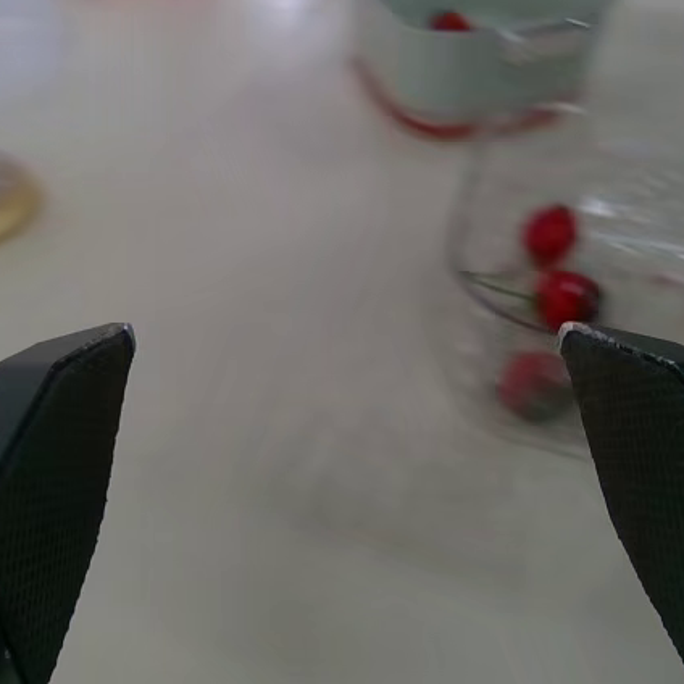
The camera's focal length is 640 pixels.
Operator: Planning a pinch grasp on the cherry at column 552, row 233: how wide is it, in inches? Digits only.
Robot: 1
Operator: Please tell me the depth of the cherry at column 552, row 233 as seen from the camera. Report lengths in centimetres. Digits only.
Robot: 31
